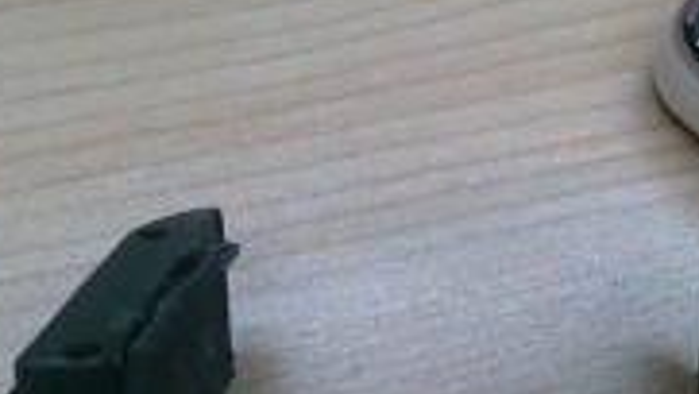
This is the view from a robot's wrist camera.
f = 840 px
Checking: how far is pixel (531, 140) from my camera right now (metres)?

0.13 m

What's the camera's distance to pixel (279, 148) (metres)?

0.13 m

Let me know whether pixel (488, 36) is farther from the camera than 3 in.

yes

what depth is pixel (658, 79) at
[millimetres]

123 mm

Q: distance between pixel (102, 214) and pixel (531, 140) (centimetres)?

6 cm

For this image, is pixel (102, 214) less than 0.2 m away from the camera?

yes

